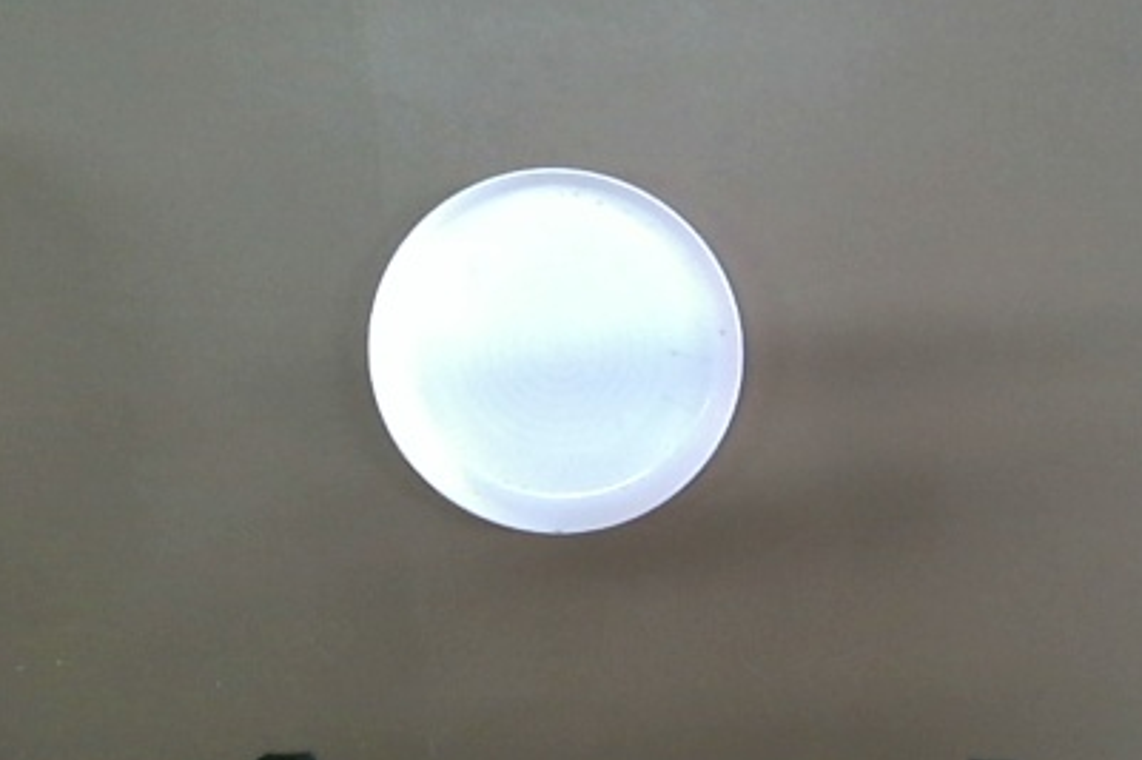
depth of the pink plate (cm): 56
the pink plate width (real) (cm): 19
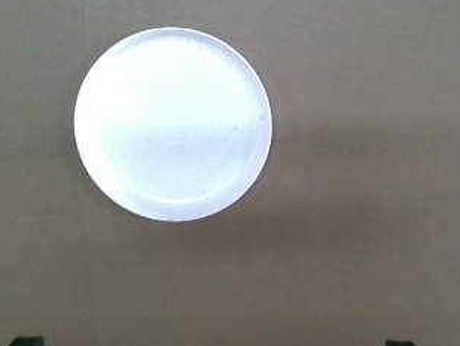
depth of the pink plate (cm): 56
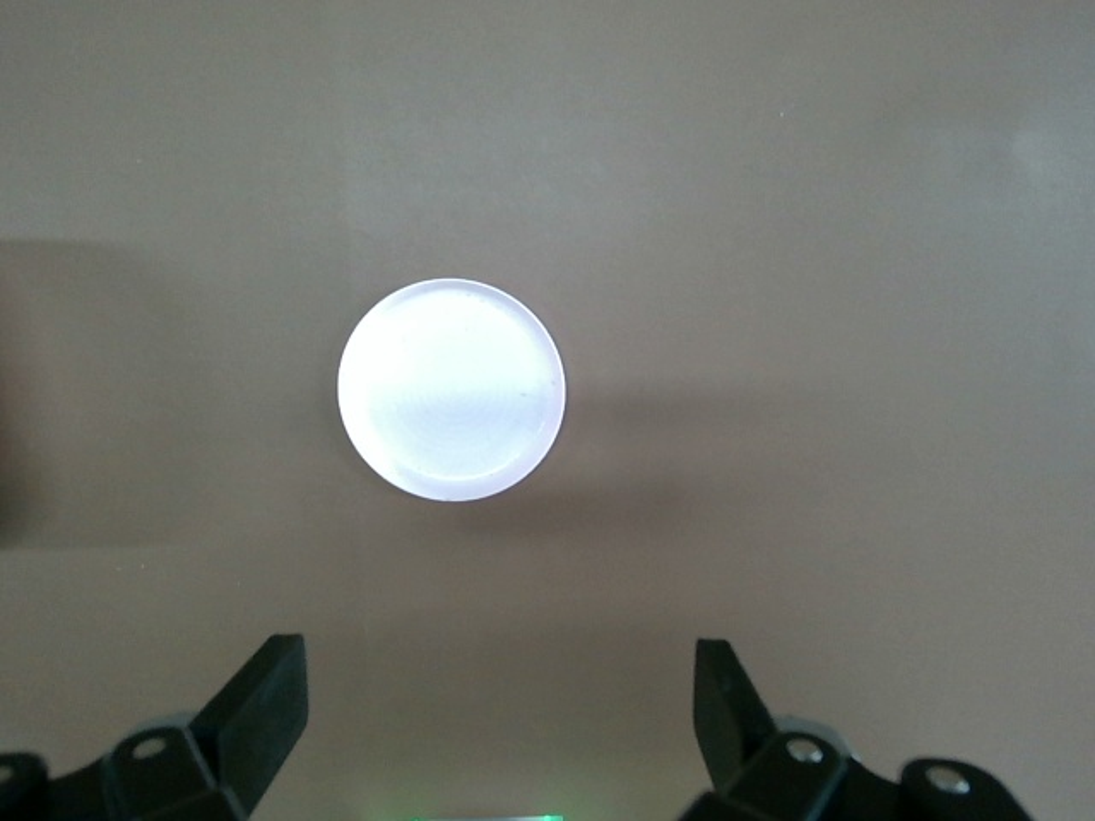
depth of the pink plate (cm): 56
